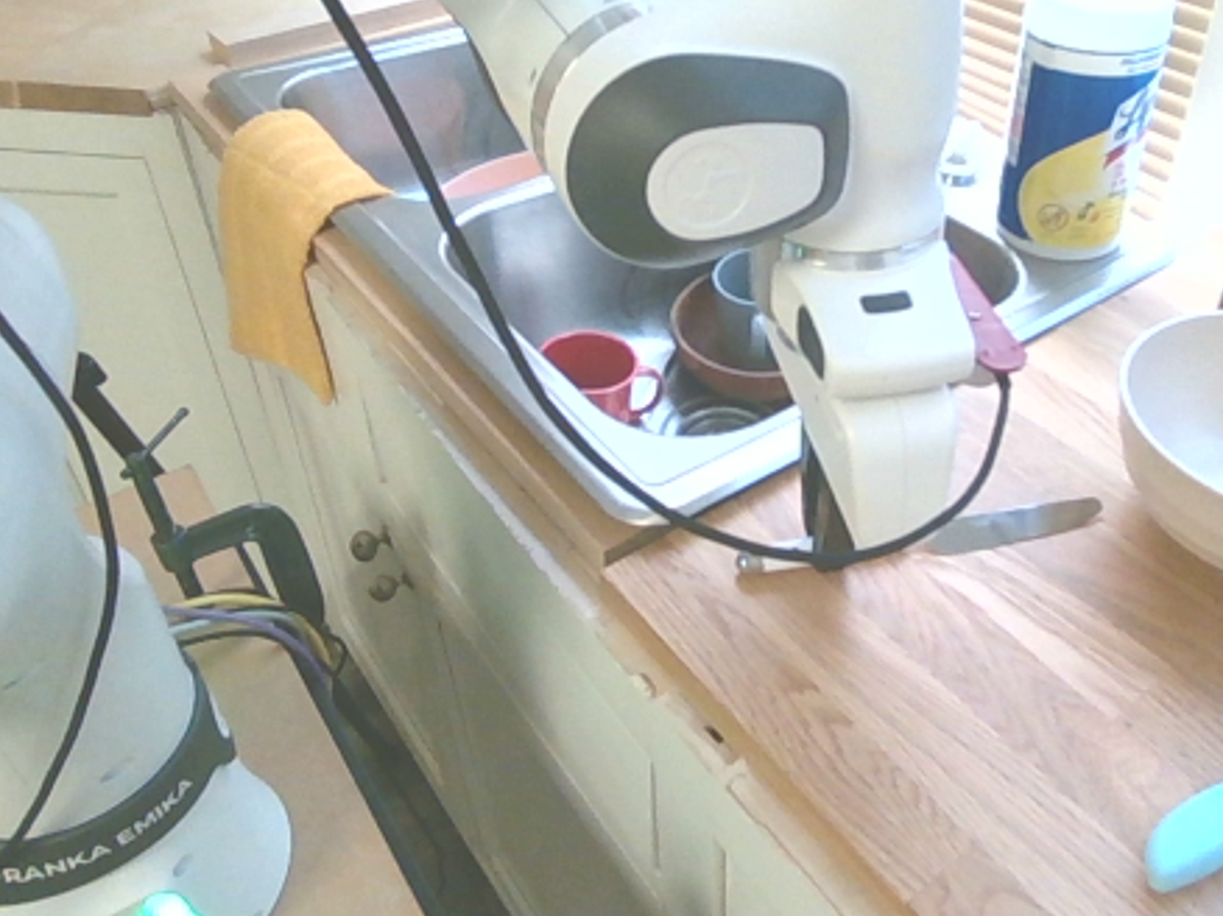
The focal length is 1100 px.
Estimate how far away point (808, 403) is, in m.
0.545
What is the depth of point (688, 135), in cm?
38.4
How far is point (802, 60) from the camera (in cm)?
40.3
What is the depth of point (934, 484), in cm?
46.8
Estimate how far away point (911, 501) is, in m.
0.469
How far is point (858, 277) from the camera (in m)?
0.468
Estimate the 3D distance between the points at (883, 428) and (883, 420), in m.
0.003
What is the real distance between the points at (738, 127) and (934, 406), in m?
0.149
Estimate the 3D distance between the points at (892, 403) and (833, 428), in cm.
5.0
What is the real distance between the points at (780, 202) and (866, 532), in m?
0.153
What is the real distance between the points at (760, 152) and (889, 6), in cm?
7.4
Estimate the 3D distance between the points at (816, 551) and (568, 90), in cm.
30.2
